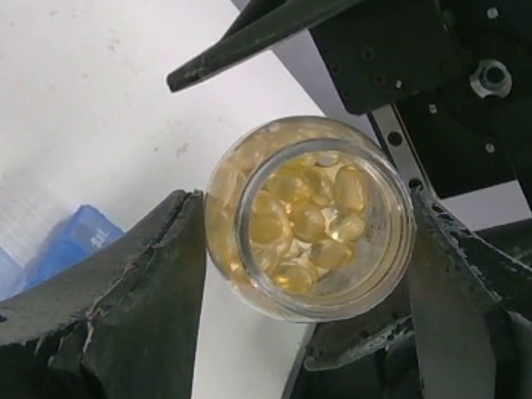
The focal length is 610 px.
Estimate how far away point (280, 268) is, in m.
0.122
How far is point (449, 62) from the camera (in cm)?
20.1
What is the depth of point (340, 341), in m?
0.173
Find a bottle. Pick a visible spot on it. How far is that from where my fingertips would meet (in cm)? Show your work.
Where the fingertips would meet: pixel (308, 205), depth ~ 14.9 cm
Bottle: pixel (309, 210), depth ~ 12.4 cm
Forward = object depth - fingertip depth = 12.4 - 14.9 = -2.5 cm
Right of the fingertips ~ 0.0 cm
Down from the fingertips ~ -0.2 cm
Straight-line distance = sqrt(forward**2 + right**2 + down**2) = sqrt((-2.5)**2 + 0.0**2 + (-0.2)**2) = 2.5 cm
